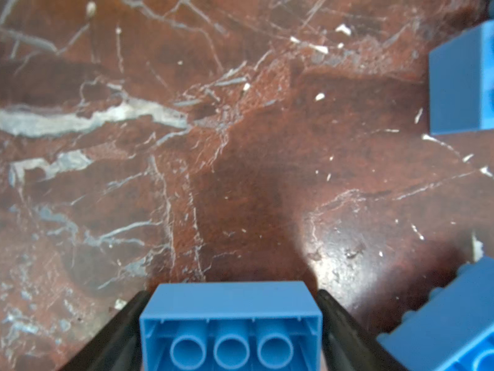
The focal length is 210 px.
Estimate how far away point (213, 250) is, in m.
0.095
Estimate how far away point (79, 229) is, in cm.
9.4
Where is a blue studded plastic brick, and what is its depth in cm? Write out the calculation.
Position in the image: (250, 326)
Edge pixels: (140, 326), (321, 326)
Apparent size = 321 - 140 = 181 px
True size ~ 6.5 cm
Distance from the camera = focal length * true size / apparent size = 210 * 6.5 / 181 = 7.5 cm
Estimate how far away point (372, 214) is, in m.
0.093
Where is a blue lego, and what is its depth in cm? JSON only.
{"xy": [479, 66], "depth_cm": 6.8}
